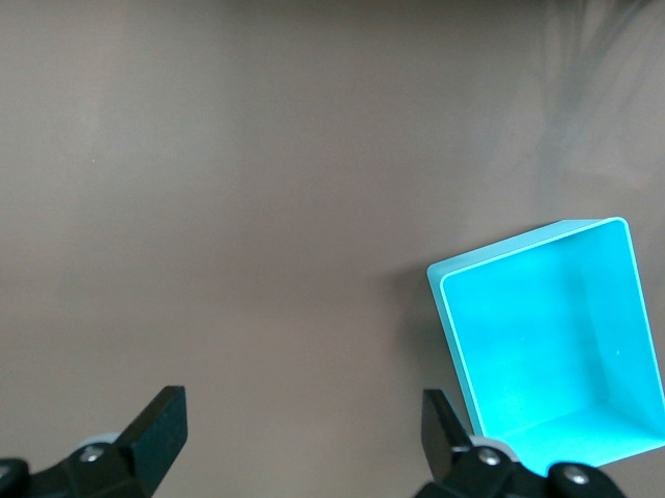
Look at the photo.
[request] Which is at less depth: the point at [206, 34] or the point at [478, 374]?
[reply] the point at [206, 34]
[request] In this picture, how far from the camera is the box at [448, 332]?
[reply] approx. 54.3 centimeters
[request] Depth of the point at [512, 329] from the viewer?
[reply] approx. 60.0 centimeters
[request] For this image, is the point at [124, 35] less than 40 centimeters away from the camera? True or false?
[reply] false
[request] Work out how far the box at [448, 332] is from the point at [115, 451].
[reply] approx. 48.7 centimeters
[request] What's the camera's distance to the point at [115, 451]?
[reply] approx. 11.0 centimeters
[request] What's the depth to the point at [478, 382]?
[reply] approx. 61.1 centimeters
